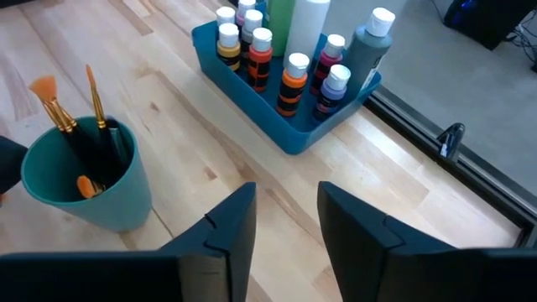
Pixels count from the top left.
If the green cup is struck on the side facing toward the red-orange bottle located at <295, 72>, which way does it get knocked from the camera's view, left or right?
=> left
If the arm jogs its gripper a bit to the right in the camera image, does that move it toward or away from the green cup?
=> away from
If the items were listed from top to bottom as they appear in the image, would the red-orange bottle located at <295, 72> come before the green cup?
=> yes
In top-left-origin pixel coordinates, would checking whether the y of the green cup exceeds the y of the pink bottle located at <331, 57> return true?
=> yes
